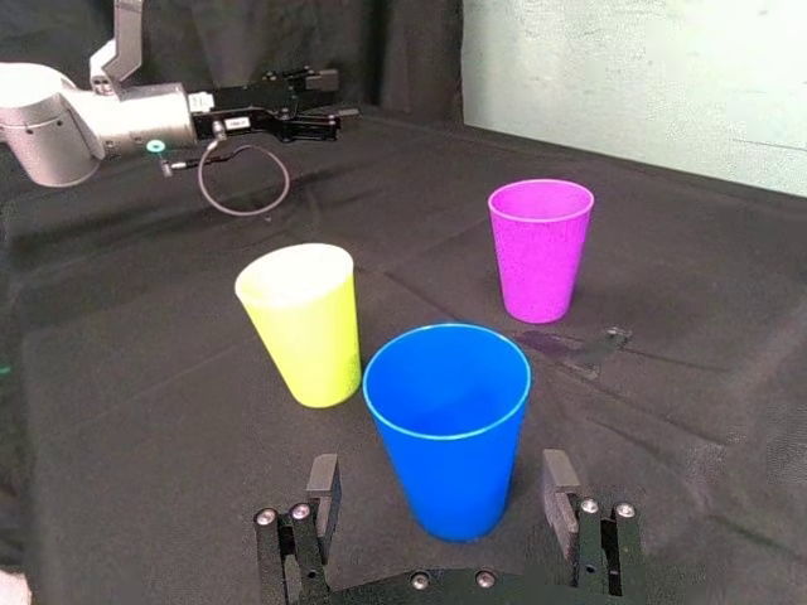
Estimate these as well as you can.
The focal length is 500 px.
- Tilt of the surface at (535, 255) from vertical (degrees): 8 deg
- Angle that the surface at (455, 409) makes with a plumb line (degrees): 7 deg
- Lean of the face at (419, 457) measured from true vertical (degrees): 6 deg
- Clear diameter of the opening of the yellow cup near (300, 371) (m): 0.058 m
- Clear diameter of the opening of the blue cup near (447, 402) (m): 0.060 m
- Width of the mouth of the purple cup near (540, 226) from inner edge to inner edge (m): 0.061 m
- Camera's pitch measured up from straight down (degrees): 55 deg
